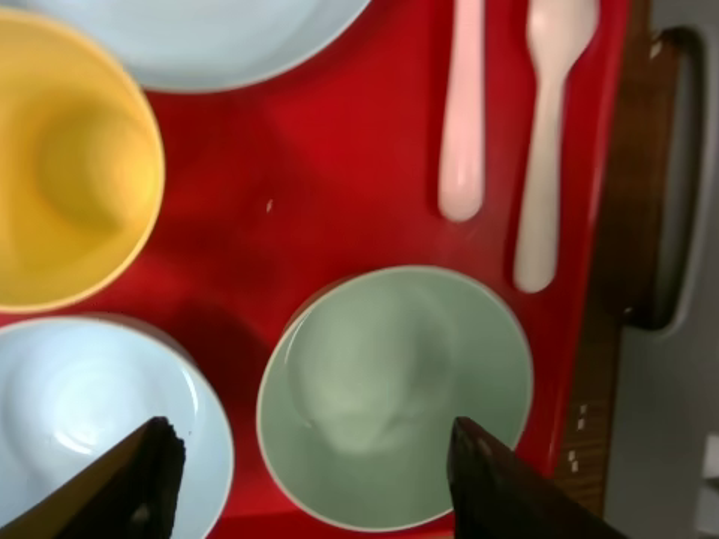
- less depth (the surface at [128, 159] vs the surface at [162, 442]): the surface at [162, 442]
- the surface at [402, 303] depth (from camera): 24 centimeters
- the surface at [447, 497] depth estimate: 22 centimeters
- the surface at [199, 92] camera depth: 19 centimeters
